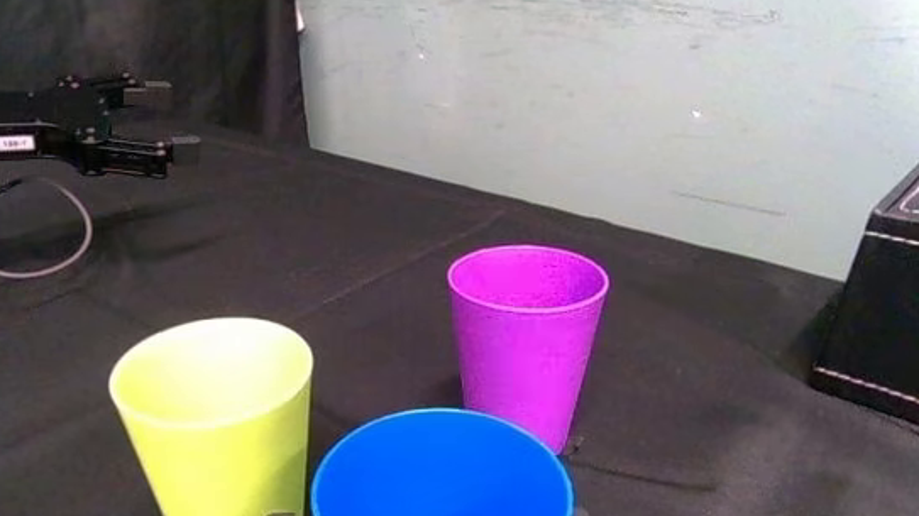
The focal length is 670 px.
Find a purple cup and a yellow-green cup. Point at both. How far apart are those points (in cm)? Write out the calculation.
Purple cup: at (525, 320), depth: about 24.2 cm
Yellow-green cup: at (210, 395), depth: about 24.4 cm
Difference in the image plane: about 11.8 cm
Depth difference = 24.4 - 24.2 = 0.2 cm
Straight-line distance = sqrt(difference in the image plane^2 + depth difference^2) = sqrt(11.8^2 + 0.2^2) = 11.8 cm
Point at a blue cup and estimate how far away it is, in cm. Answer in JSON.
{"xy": [442, 506], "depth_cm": 19.3}
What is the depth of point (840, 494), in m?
0.27
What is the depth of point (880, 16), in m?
0.57
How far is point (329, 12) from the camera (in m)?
1.03
